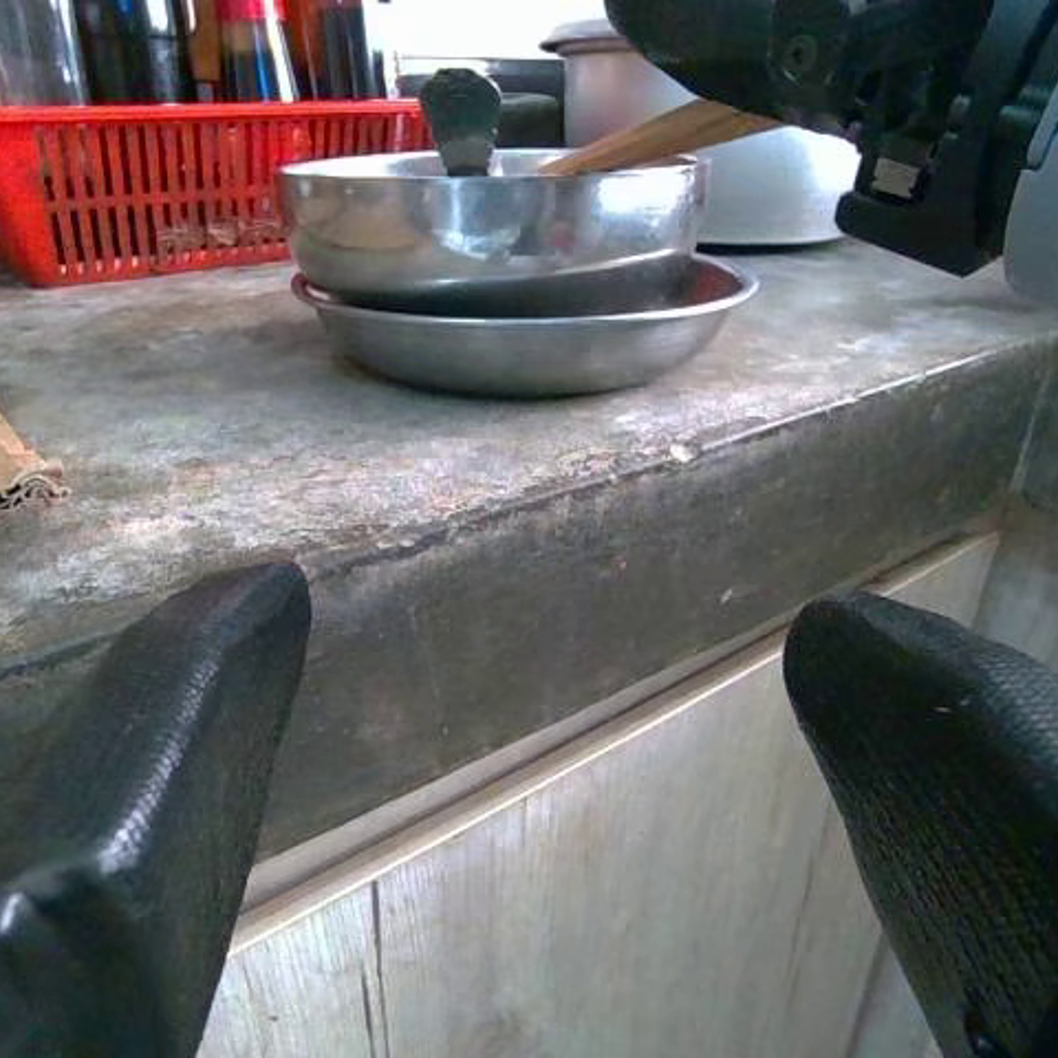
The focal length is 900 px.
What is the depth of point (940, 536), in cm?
36.6
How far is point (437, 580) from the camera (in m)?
0.206
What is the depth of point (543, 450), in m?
0.241
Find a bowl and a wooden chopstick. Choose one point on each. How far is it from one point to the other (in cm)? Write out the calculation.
Bowl: pixel (389, 232), depth ≈ 25.7 cm
Wooden chopstick: pixel (702, 122), depth ≈ 25.3 cm
Gap across the image ≈ 9.4 cm
Depth gap = 25.7 - 25.3 = 0.4 cm
Distance = √(gap across the image² + depth gap²) = √(9.4² + 0.4²) = 9.4 cm
